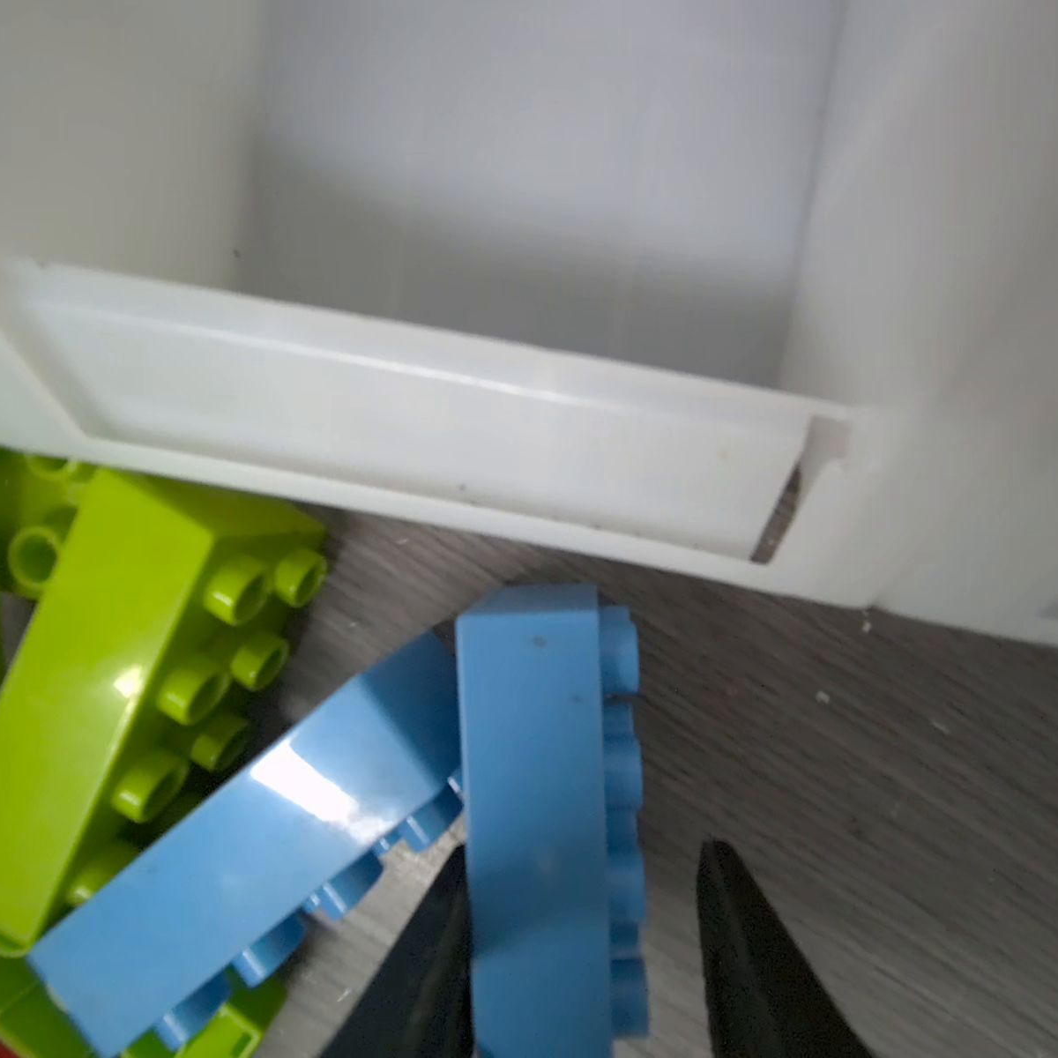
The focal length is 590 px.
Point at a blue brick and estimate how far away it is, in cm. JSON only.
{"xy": [276, 850], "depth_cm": 8.3}
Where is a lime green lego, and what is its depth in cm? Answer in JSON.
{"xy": [188, 567], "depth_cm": 8.2}
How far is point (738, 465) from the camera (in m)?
0.066
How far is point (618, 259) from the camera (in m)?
0.103
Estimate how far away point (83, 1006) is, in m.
0.085
